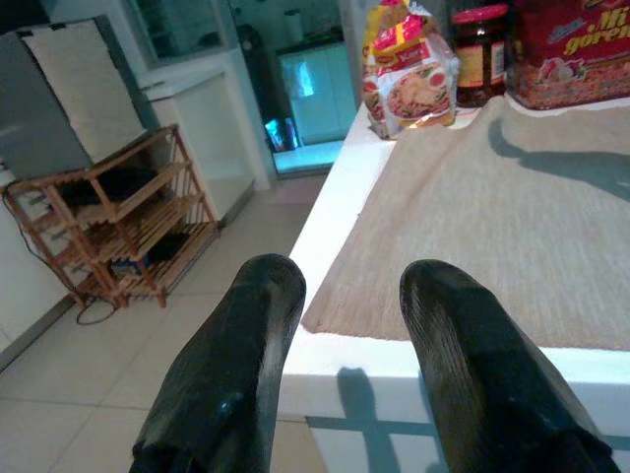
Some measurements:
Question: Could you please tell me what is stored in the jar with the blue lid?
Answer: The jar's lid is actually red, and it seems to hold something dark.

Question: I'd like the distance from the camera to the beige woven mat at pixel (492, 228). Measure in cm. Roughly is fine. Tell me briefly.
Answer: Maybe 26 cm.

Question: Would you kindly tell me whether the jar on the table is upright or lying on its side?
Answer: It is upright.

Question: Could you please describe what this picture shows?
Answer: Two dark gripper fingers reach toward a white table with a brownish cloth and some food packages on it, with a wooden rack and a doorway in the background.

